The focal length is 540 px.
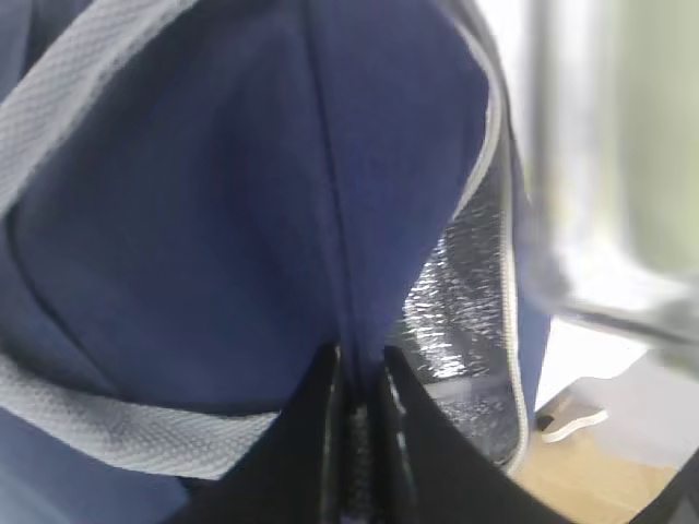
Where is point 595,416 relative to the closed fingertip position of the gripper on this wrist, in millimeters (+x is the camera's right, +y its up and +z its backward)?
(638, -413, -1292)

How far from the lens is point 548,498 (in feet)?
4.866

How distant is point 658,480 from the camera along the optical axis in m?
1.698

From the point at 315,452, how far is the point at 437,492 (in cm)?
1.9

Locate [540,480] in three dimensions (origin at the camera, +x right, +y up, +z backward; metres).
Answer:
(0.519, -0.645, -1.478)

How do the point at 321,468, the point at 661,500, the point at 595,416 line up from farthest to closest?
the point at 595,416
the point at 661,500
the point at 321,468

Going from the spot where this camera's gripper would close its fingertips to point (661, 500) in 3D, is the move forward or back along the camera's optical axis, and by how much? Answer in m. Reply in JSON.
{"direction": "forward", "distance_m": 0.436}

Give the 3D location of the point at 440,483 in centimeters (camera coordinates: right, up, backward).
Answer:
(1.2, -3.0, -6.9)

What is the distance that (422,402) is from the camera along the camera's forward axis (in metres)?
0.091

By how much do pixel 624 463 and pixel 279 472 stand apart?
1.887 m

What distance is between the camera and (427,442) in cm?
7.9

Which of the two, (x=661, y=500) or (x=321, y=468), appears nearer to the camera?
(x=321, y=468)

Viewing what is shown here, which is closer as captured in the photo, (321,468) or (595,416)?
(321,468)

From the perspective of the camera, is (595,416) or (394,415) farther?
(595,416)

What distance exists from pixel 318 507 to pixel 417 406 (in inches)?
1.20

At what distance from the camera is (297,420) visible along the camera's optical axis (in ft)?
0.279

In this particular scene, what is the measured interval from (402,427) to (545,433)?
5.207ft

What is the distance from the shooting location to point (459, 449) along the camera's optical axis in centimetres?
7.8

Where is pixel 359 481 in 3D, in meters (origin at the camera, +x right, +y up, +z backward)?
(0.002, -0.043, -0.098)

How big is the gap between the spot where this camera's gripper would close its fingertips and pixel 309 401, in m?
0.032

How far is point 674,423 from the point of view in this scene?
1.159 metres

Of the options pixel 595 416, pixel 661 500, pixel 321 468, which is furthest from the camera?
pixel 595 416

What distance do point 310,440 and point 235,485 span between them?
0.56 inches

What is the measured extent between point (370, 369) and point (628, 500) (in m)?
1.897

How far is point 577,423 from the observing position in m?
1.470

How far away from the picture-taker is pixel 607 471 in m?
1.608
